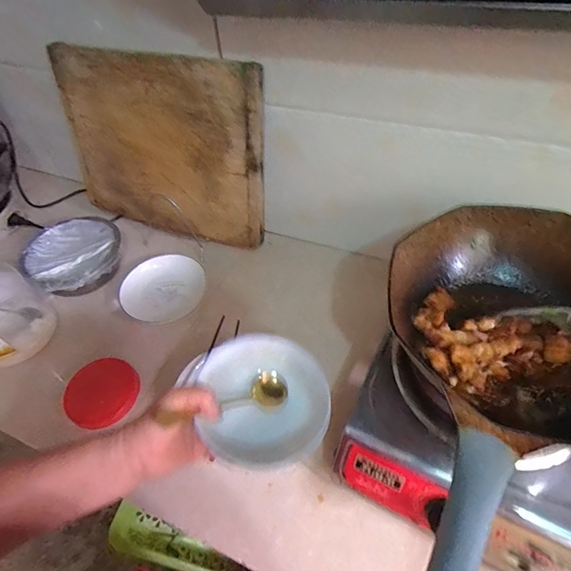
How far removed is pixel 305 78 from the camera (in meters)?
0.656

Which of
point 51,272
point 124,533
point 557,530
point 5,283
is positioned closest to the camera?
point 557,530

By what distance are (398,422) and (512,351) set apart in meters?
0.178

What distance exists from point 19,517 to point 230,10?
65.6 centimetres

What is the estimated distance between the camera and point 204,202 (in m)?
0.745

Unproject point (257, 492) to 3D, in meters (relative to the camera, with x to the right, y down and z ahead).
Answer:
(-0.040, 0.297, 0.522)

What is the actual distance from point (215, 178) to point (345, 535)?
60.8 cm

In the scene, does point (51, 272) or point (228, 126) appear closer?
point (228, 126)

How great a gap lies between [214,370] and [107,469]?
0.130 metres

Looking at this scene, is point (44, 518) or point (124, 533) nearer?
point (44, 518)

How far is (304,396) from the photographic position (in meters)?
0.401

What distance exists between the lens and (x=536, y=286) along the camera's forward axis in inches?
20.56

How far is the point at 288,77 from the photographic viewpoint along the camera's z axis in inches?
25.61

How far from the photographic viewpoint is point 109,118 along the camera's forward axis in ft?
2.329

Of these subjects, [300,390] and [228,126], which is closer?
[300,390]

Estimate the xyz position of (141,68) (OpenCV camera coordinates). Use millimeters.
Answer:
(-253, -383, 642)

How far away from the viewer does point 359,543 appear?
0.476 m

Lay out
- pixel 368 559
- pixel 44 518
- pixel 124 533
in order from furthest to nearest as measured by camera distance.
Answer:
pixel 124 533, pixel 368 559, pixel 44 518

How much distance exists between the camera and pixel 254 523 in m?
0.501

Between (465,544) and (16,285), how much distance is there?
2.667 ft

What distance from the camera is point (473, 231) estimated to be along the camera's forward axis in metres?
0.532

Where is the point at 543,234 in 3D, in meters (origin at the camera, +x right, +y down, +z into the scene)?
(0.361, -0.071, 0.510)

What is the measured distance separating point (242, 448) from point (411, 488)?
0.234m
